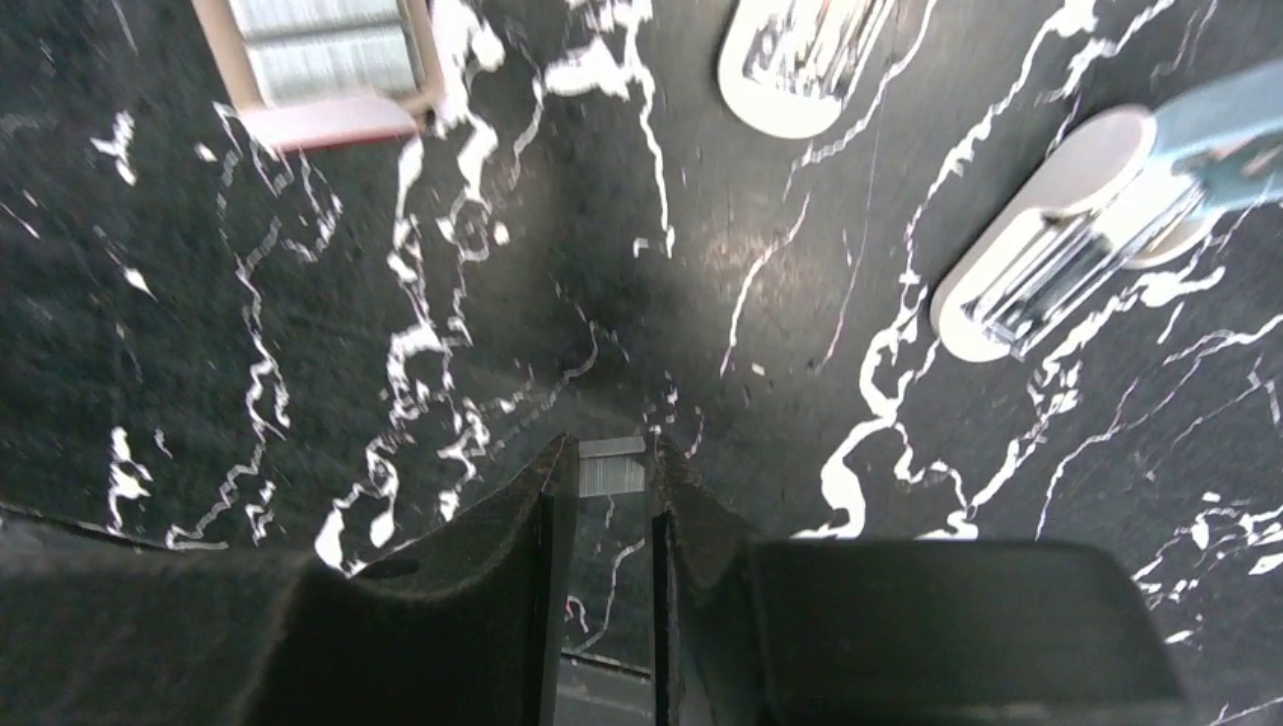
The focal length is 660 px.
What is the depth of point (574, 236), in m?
0.168
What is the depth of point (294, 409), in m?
0.192
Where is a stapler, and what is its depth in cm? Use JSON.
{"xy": [1133, 188], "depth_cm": 14.0}
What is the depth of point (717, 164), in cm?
16.0
